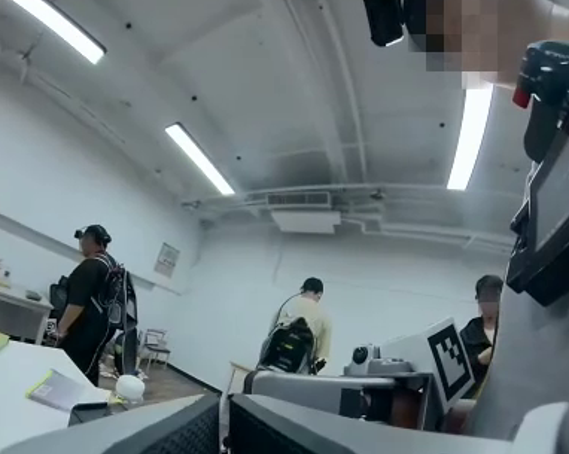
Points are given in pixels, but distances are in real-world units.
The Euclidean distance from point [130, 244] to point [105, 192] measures 3.0 ft.
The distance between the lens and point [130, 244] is 9.8 ft.
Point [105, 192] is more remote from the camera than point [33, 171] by 3.1 ft.
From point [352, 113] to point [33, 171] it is 12.4 ft.
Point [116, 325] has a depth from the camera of 3.8 ft.
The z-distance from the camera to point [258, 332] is 10.3 ft.
